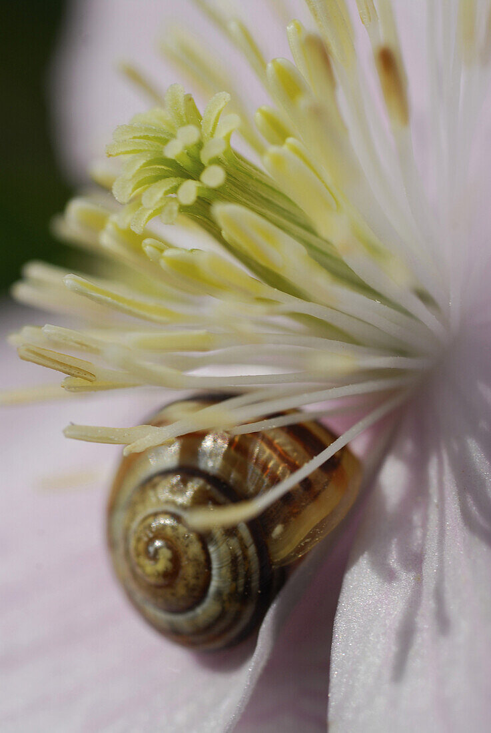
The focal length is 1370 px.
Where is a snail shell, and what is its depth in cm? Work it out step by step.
Position in the image: (220, 557)
Opposite edges: (127, 594), (334, 436)
Apparent size = √((334 - 127)² + (594 - 436)²) = 260 px
Real size ≈ 1.1 cm
Distance from the camera = focal length × real size / apparent size = 1370 × 1.1 / 260 = 5.8 cm
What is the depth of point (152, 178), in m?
0.06
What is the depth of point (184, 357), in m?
0.06
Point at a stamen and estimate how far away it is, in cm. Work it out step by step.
Position in the image: (282, 486)
Opposite edges: (198, 530), (403, 398)
Apparent size = √((403 - 198)² + (530 - 398)²) = 244 px
Real size ≈ 1.0 cm
Distance from the camera = focal length × real size / apparent size = 1370 × 1.0 / 244 = 5.6 cm
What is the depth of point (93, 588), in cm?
7.1
